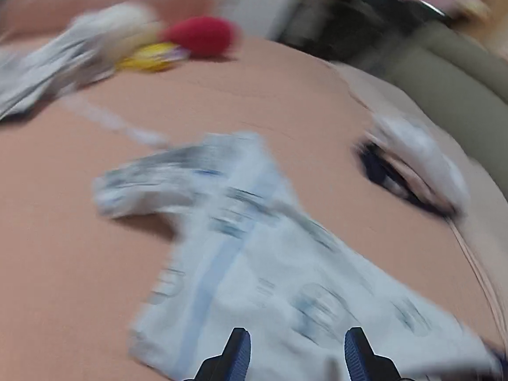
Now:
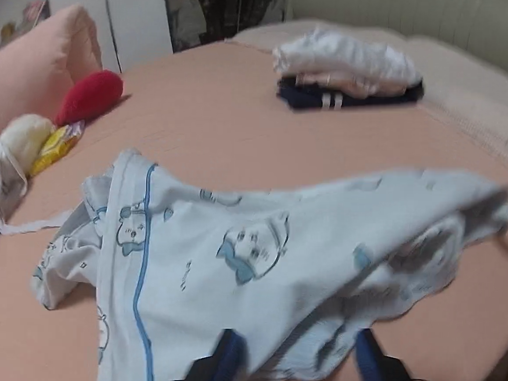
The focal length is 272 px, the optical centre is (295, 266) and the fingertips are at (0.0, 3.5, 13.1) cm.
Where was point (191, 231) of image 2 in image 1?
[286, 256]
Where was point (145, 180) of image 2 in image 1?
[267, 179]
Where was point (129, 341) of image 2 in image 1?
[188, 308]
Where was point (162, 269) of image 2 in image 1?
[249, 270]
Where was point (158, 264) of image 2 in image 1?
[247, 264]
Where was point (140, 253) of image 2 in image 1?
[235, 240]
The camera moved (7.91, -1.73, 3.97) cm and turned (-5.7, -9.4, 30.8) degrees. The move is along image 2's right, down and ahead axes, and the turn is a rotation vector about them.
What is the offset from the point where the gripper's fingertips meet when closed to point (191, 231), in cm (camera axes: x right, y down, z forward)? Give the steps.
Same point in image 1: (286, 256)
Lens distortion: small
Corrected for the turn = (286, 256) rotated by (5.7, 9.4, -30.8) degrees = (318, 224)
Parallax in x = 318 - 191 = 127 px
Pixels from centre = 318 - 295 = 23 px
Depth = (focal length * move right - pixels from centre * move ahead) / parallax = (272 * 7.91 - 23 * 3.97) / 127 = (2151.52 - 91.31) / 127 = 2060.21 / 127 = 16.2 cm
Right of the camera ≈ -6.5 cm
Down from the camera ≈ -2.2 cm
Offset = (right, down, depth) - fingertips = (-6.5, -2.2, 16.2) - (0.0, 3.5, 13.1) = (-6.5, -5.7, 3.1) cm
Between the fingers? no
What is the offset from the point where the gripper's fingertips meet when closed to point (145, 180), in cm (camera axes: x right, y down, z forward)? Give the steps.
Same point in image 1: (267, 179)
Lens distortion: too large to triangulate
Depth by eye ≈ 16.2 cm
Right of the camera ≈ -10.4 cm
Down from the camera ≈ -5.9 cm
Offset = (right, down, depth) - fingertips = (-10.4, -5.9, 16.2) - (0.0, 3.5, 13.1) = (-10.4, -9.4, 3.1) cm
Between the fingers? no
